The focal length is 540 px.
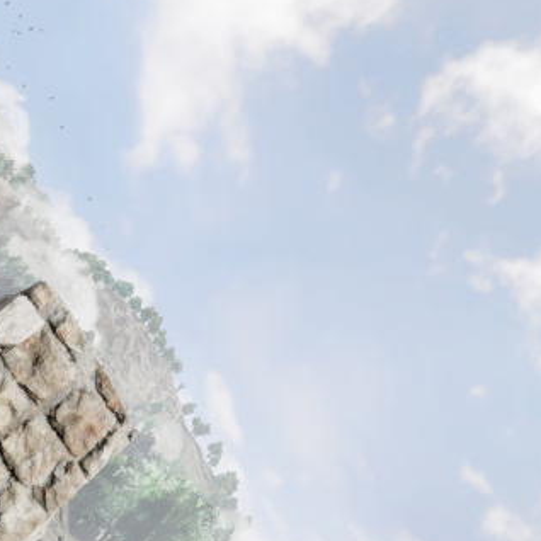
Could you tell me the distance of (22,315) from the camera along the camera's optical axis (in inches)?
130

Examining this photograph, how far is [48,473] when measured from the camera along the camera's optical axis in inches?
133

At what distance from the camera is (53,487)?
3.41m

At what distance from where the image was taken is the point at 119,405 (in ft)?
12.1

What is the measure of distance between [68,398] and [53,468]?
46 cm

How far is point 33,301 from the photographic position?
3.37m

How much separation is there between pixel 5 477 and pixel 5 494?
0.35 ft

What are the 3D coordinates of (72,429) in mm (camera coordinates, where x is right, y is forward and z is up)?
(-1356, 3488, -1078)

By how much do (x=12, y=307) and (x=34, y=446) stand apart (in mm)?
923

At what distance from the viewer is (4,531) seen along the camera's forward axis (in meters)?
3.22

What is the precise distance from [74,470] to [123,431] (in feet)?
1.36

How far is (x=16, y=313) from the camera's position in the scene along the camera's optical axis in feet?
10.7

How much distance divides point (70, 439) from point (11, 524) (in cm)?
62

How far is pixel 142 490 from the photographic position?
3170 cm

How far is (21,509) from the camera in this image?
10.8 feet

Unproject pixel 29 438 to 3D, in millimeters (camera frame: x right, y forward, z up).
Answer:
(-1579, 3320, -1094)

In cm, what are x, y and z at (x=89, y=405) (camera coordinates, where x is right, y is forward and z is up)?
(-126, 356, -93)
